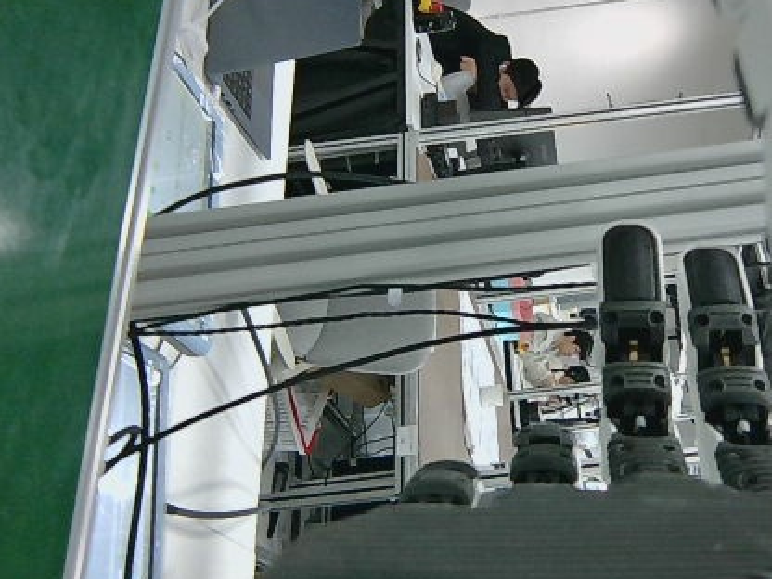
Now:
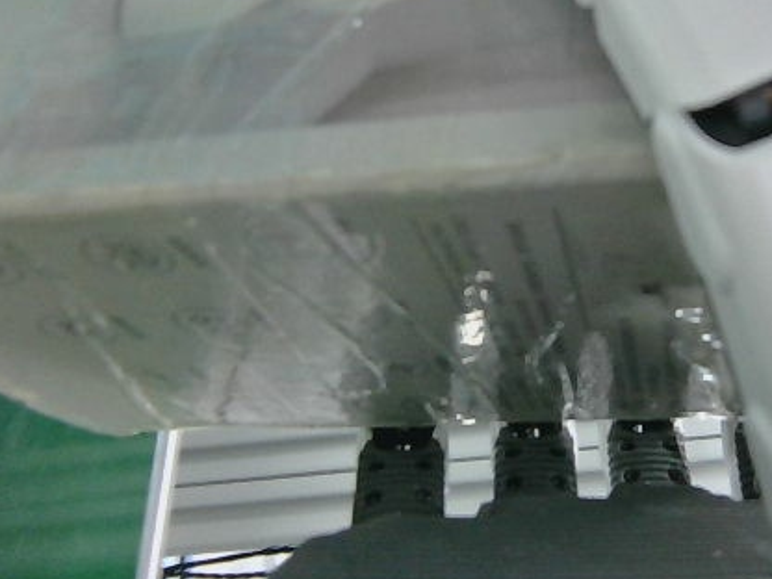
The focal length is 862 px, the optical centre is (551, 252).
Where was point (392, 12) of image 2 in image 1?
out of view
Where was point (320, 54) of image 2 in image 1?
out of view
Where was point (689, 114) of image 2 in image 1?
moved
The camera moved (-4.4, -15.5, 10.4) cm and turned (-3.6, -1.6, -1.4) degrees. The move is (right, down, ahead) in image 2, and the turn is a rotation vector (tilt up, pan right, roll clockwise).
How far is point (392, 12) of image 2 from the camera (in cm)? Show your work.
Same point in image 1: out of view, so can't triangulate
Depth ≈ 10.1 cm
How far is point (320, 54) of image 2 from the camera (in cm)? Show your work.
Same point in image 1: out of view, so can't triangulate
Depth ≈ 10.0 cm
